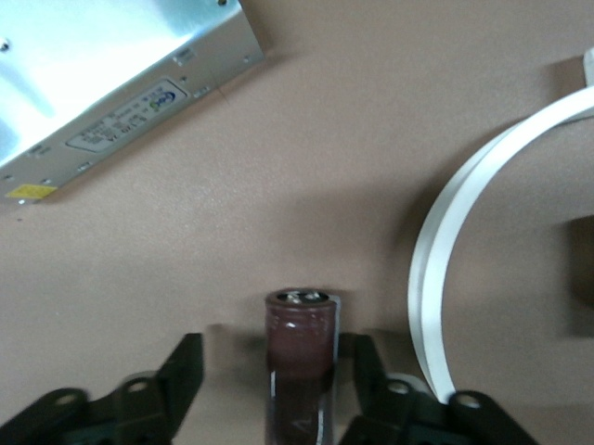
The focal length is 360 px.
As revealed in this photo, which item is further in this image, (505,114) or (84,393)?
(505,114)

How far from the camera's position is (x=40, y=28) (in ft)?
0.404

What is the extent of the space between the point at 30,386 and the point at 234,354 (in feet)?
0.339

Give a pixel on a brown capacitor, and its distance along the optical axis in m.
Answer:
(299, 357), 0.128 m

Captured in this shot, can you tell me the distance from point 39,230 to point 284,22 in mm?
148

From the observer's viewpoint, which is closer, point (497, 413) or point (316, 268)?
point (497, 413)

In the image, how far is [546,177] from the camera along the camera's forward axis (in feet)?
0.481

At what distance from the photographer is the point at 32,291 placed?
0.171 meters

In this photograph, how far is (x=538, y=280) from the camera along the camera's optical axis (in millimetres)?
149

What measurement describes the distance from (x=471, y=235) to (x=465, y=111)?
0.051 meters

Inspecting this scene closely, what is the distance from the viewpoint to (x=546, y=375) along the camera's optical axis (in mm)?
150

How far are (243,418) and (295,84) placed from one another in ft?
0.497

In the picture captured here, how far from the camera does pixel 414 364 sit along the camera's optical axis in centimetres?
15.5

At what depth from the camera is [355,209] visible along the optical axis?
15.5 centimetres

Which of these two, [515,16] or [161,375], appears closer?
[161,375]

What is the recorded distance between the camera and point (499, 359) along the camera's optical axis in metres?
0.152

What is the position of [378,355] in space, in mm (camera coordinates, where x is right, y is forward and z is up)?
(30, 136, -49)

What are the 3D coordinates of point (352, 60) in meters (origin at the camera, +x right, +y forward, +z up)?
(0.022, 0.152, 0.070)
